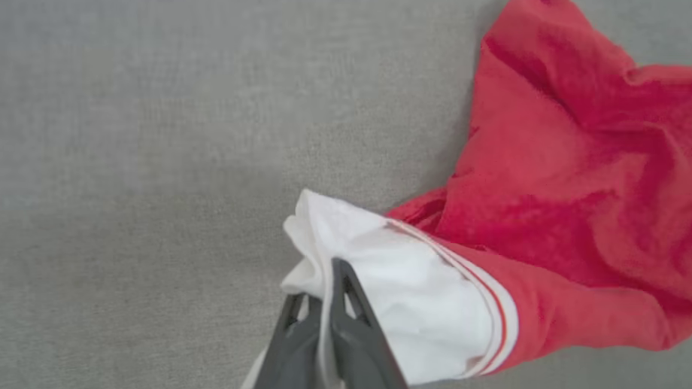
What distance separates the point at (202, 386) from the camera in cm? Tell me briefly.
Maybe 21.2 cm.
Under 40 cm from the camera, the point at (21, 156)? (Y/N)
Y.
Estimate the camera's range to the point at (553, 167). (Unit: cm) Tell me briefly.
25.0 cm or so.
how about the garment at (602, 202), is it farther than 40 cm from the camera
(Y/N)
N.
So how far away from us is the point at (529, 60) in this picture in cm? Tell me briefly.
It's roughly 27.3 cm from the lens.
